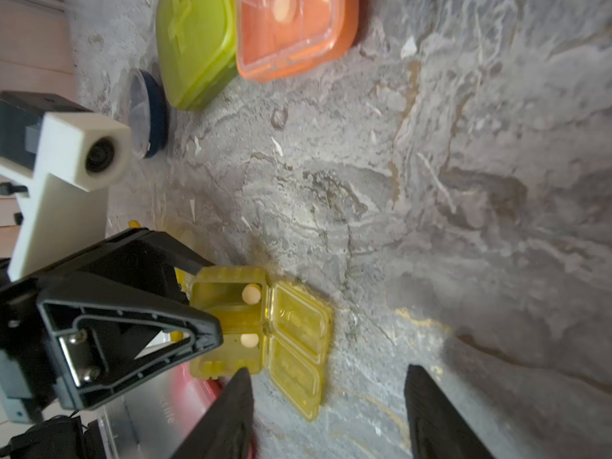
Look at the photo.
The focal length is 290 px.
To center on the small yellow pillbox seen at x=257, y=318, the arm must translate left.
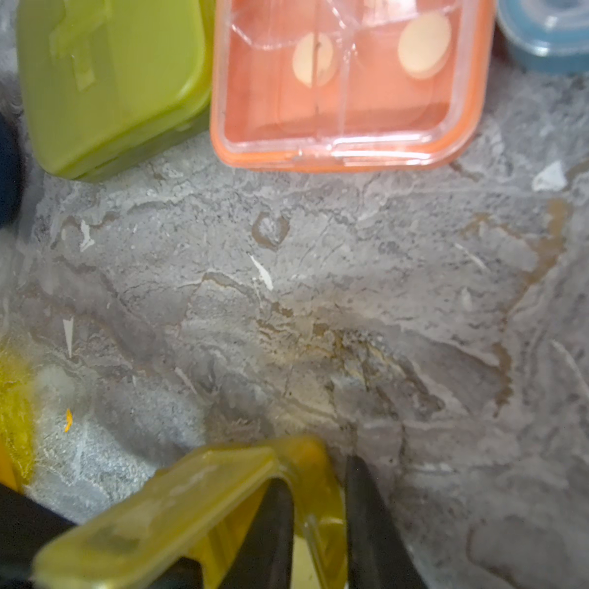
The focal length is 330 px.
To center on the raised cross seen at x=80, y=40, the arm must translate left.
